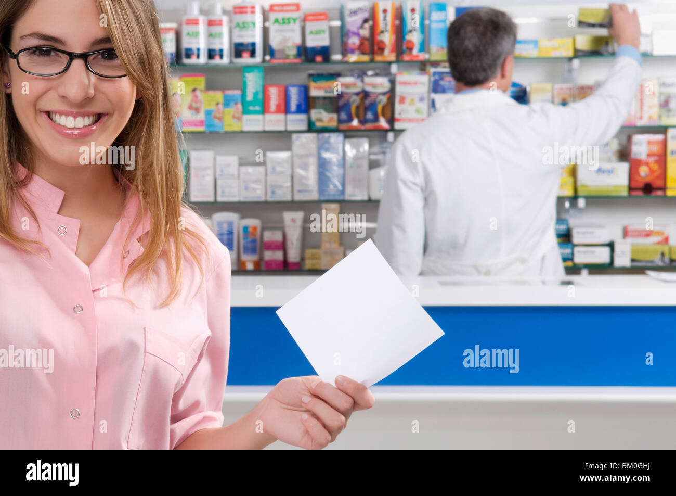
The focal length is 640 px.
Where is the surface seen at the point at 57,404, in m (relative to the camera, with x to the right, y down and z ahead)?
(-0.41, 0.23, 0.93)

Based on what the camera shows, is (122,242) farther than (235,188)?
No

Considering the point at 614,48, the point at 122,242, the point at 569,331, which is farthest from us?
the point at 614,48

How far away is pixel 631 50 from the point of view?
2529 millimetres

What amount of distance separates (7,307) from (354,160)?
2588mm

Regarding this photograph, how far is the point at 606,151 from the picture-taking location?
10.9 ft

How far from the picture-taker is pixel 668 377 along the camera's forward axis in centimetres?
204

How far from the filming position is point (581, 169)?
3295 mm

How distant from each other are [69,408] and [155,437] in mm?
157

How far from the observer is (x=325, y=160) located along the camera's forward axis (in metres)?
3.37

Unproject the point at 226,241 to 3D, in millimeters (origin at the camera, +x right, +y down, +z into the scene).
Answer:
(-601, -37, 3451)

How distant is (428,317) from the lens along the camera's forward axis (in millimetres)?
759

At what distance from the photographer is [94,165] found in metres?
1.06

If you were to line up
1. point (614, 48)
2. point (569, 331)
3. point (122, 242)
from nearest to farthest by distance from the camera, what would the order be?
point (122, 242) < point (569, 331) < point (614, 48)

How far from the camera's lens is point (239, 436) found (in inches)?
39.6

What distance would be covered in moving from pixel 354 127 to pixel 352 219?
0.52 metres

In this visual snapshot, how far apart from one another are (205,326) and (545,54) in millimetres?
2838

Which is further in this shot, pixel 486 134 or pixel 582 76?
pixel 582 76

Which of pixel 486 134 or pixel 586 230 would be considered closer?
pixel 486 134

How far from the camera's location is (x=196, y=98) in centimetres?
341

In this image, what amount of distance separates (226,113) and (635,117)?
2123 millimetres

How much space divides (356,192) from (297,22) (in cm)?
95

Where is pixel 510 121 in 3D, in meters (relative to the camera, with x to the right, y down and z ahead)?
(0.62, -0.46, 2.30)
